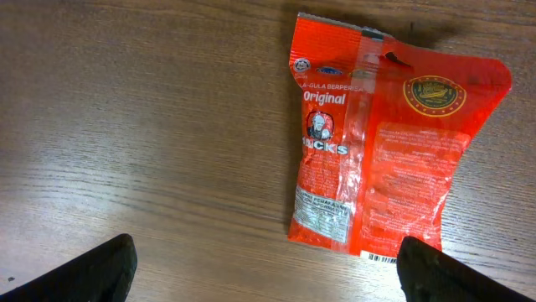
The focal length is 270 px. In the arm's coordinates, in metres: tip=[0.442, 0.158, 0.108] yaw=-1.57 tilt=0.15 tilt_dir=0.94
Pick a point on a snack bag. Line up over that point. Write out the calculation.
Snack bag: pixel (400, 100)
Spot straight below the gripper: (285, 145)
Error right in the image: about 0.061 m
Error up in the image: about 0.043 m
Image right, in the arm's axes = (cos(yaw), sin(yaw)) = (cos(-1.57), sin(-1.57)) = (0.001, -1.000)
Image up, in the arm's axes = (-sin(yaw), cos(yaw)) = (1.000, 0.001)
Move = error right * image right + error up * image up = 0.061 * (0.001, -1.000) + 0.043 * (1.000, 0.001) = (0.043, -0.061) m
New position = tip + move = (0.442, 0.158) + (0.043, -0.061) = (0.485, 0.097) m
Distance to move = sqrt(0.043^2 + (-0.061)^2) = 0.075 m
Lined up before the move (within 0.02 m)? 0.075 >= 0.02, so no
